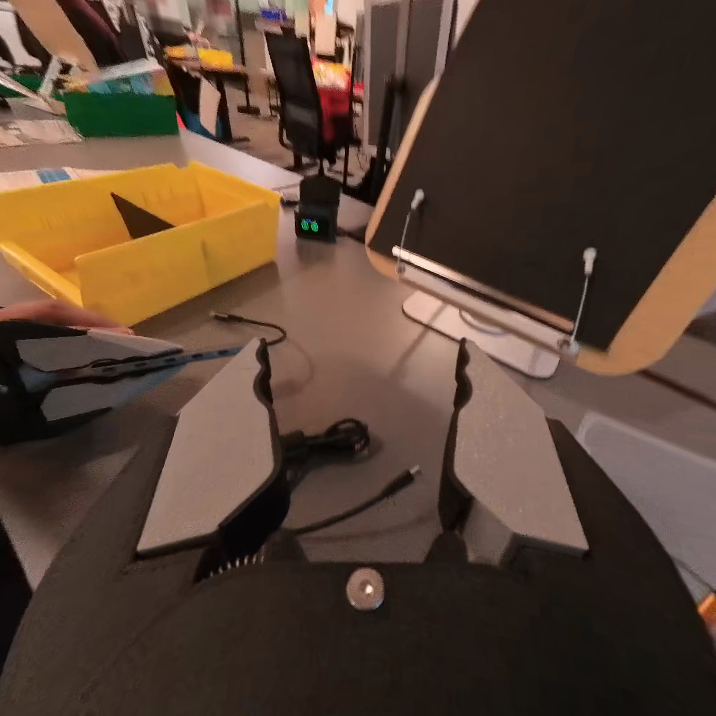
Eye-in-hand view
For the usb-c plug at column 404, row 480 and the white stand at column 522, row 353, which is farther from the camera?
white stand

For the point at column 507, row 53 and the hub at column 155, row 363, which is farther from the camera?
point at column 507, row 53

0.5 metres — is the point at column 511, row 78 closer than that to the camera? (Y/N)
Y

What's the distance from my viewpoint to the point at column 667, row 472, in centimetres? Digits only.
23.1

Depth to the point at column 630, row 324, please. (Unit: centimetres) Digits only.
30.1

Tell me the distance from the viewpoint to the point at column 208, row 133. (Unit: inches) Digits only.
151.0

